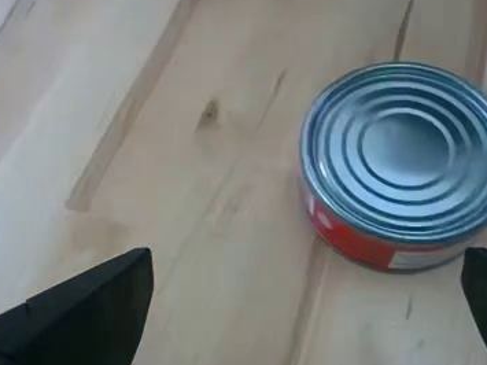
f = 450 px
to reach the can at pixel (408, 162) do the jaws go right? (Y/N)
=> Y.
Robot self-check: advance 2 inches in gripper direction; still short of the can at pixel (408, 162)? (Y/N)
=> Y.
